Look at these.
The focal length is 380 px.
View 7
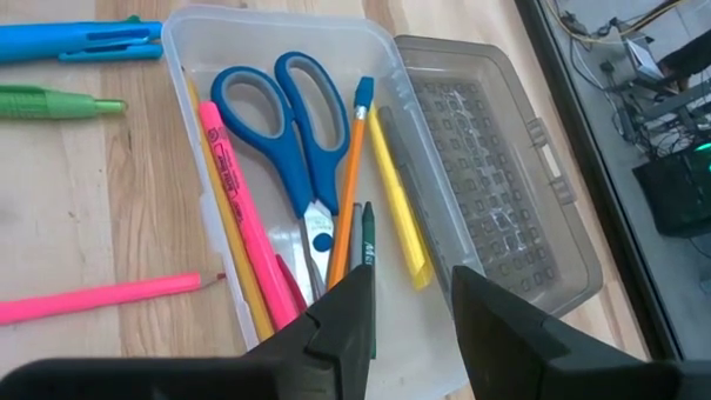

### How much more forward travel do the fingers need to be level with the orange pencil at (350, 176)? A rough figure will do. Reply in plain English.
It's 12 centimeters.

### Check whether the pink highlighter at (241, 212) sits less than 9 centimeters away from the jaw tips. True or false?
False

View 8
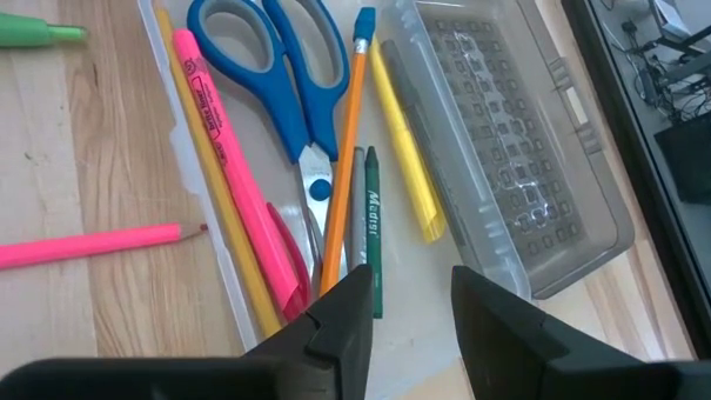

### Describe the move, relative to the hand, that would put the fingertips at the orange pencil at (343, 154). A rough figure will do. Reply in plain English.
3 centimeters to the left, 2 centimeters up and 9 centimeters forward in the gripper frame.

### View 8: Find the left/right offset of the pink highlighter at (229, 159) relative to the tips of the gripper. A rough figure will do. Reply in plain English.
About 7 centimeters to the left.

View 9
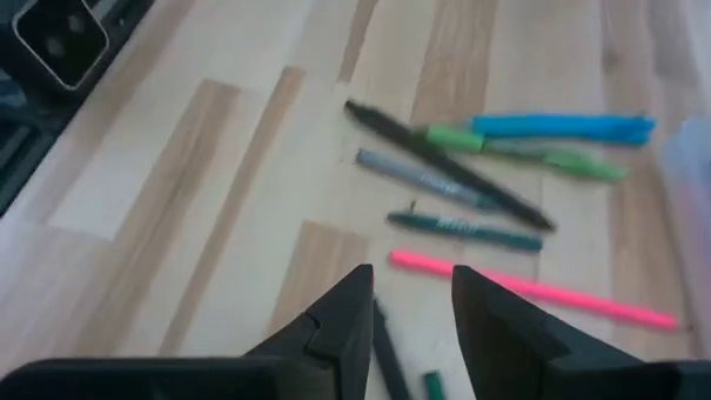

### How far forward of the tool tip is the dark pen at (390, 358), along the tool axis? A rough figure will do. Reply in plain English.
5 centimeters forward.

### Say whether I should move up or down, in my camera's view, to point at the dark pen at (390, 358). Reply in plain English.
Move down in the image.

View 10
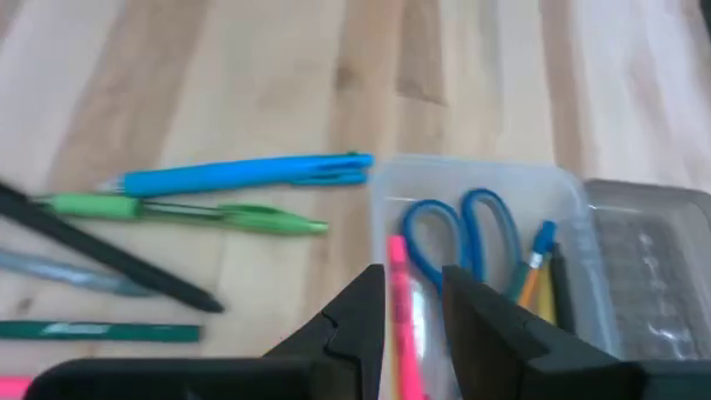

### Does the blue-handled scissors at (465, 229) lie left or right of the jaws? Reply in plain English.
right

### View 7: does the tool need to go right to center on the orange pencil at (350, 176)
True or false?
False

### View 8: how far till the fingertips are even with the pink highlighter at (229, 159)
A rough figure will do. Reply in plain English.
Around 7 centimeters forward.

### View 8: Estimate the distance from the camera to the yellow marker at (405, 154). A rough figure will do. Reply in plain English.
21 centimeters, roughly.

